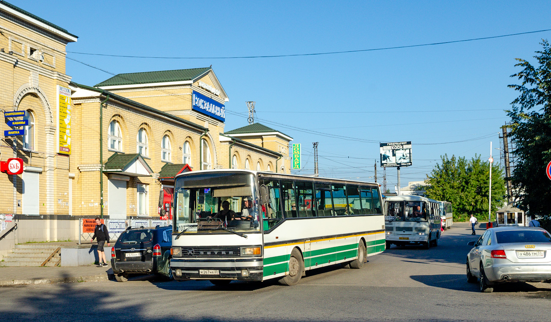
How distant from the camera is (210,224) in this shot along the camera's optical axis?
534 inches

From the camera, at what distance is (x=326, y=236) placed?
1685 centimetres

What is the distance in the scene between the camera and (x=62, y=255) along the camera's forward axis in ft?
68.7

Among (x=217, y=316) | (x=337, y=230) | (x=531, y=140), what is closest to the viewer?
(x=217, y=316)

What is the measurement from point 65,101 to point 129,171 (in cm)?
463

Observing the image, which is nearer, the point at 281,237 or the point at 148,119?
the point at 281,237

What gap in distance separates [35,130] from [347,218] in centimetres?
1528

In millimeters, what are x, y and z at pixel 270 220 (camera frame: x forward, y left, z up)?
(13743, 124, -1429)

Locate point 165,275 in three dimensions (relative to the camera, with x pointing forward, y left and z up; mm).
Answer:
(17244, 3347, -3483)

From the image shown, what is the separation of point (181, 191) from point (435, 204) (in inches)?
1109

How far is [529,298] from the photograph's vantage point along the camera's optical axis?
1157cm

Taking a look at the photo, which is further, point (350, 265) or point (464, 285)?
point (350, 265)

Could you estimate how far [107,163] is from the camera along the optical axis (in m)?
28.6

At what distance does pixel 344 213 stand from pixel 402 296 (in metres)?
6.37

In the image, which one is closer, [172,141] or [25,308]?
[25,308]

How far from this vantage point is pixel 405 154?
2890 inches

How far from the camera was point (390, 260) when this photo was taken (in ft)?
74.0

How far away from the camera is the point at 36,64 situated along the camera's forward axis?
1000 inches

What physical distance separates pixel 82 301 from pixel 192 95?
28544 mm

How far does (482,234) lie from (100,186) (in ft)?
64.5

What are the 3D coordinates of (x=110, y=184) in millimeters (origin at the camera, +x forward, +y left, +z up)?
(29148, 8453, -1219)

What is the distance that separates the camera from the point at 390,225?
30707 mm

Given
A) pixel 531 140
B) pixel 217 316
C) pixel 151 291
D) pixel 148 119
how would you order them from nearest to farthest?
pixel 217 316 < pixel 151 291 < pixel 531 140 < pixel 148 119
